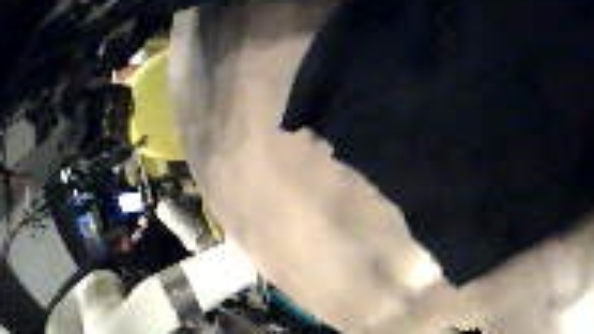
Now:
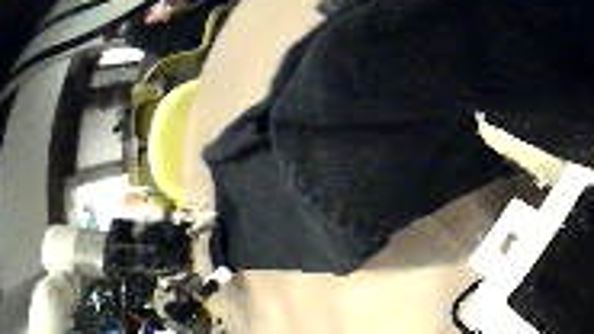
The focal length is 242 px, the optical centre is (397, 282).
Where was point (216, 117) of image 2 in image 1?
out of view
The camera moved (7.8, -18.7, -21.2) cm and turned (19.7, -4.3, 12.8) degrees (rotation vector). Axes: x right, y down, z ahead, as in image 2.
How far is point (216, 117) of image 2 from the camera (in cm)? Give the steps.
Match in image 1: out of view, so can't triangulate
Estimated depth: about 33.7 cm
